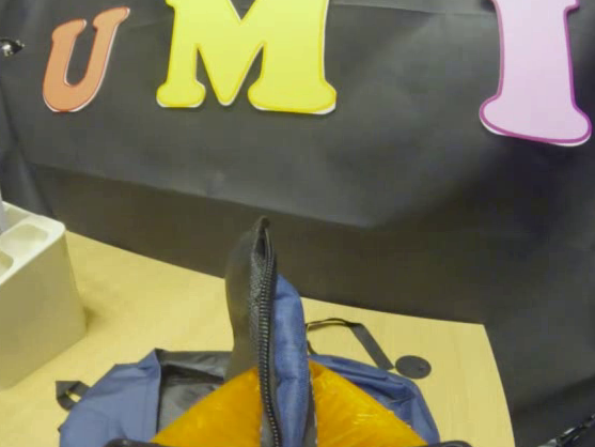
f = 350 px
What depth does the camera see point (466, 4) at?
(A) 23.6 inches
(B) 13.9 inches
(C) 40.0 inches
B
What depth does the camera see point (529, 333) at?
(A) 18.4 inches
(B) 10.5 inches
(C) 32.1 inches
A
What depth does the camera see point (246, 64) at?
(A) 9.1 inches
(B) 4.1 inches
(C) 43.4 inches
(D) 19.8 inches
D
